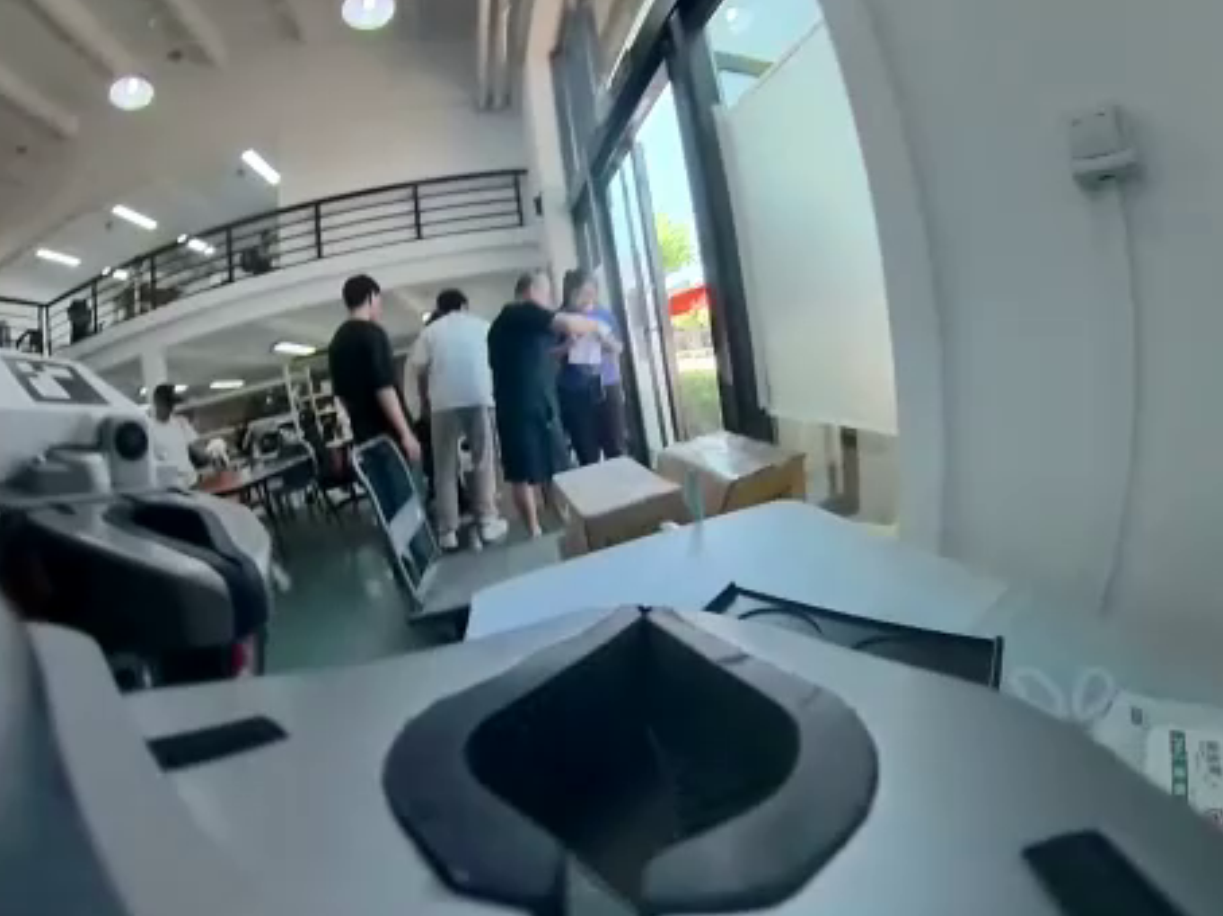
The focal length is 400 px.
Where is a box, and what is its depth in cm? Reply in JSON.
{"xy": [612, 502], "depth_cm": 106.1}
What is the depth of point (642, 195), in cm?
228.6
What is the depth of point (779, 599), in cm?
34.7
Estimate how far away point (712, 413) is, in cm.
215.8
